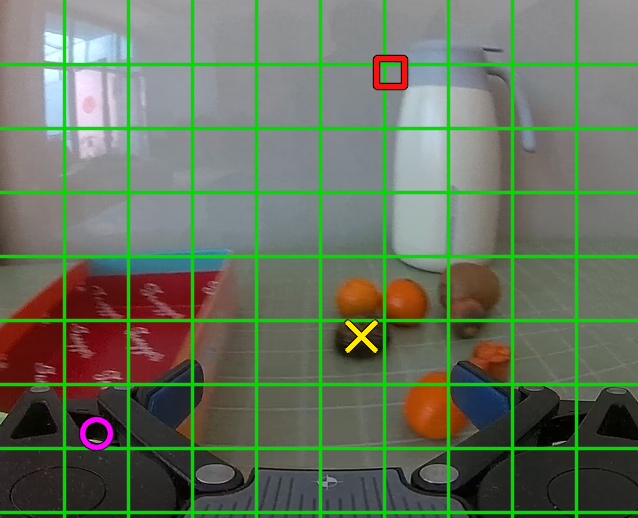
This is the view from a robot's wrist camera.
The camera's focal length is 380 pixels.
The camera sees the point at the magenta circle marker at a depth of 0.080 m.
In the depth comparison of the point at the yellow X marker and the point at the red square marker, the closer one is the point at the yellow X marker.
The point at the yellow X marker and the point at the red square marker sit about 0.372 m from each other.
